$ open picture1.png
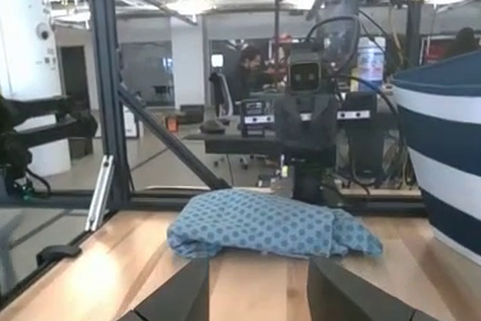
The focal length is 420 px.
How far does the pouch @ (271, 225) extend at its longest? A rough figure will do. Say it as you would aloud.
Eleven inches
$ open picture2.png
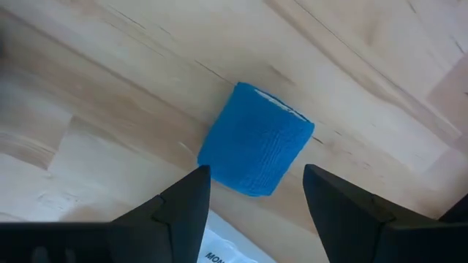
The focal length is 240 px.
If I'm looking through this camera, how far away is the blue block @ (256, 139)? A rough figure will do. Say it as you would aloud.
Five inches
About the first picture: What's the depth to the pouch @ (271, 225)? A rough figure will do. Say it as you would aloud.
Twenty-three inches
